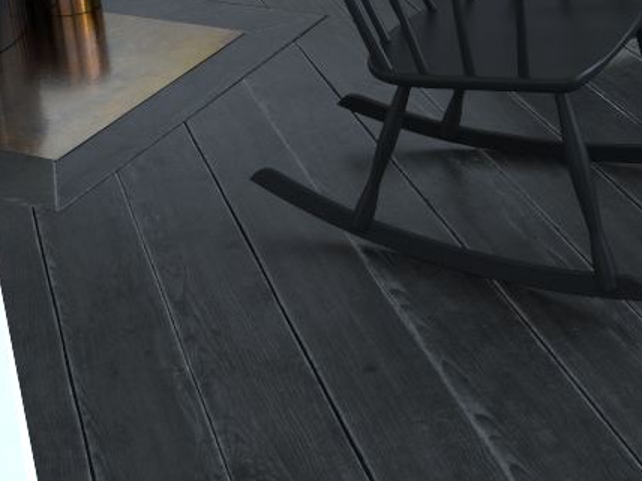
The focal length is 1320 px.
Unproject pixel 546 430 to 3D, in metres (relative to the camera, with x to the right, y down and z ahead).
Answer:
(0.32, 0.26, 1.87)

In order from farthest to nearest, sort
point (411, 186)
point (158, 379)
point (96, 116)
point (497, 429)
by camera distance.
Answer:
point (96, 116) → point (411, 186) → point (158, 379) → point (497, 429)

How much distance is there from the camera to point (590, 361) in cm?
200

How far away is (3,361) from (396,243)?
1.51 meters

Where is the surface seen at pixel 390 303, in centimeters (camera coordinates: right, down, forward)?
(11, 10, 218)

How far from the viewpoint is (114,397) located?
2016 mm

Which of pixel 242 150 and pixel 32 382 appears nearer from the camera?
pixel 32 382

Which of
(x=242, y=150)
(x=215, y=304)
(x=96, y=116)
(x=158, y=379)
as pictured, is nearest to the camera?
(x=158, y=379)

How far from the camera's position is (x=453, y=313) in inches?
84.1

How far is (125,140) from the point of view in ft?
9.12

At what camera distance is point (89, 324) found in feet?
7.19

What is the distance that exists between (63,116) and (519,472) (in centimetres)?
149

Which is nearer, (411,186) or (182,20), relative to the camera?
(411,186)

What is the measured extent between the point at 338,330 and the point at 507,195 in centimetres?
51

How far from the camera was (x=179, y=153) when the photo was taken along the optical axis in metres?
2.71

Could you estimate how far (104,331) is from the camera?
7.11 feet

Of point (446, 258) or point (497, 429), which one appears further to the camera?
point (446, 258)

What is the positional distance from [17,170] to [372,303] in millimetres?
895

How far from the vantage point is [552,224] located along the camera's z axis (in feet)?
7.74

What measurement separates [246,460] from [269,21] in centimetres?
169

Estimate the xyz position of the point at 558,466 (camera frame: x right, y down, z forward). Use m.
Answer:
(0.32, 0.30, 1.81)

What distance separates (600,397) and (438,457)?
0.87ft

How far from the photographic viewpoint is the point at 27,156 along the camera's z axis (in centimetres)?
274
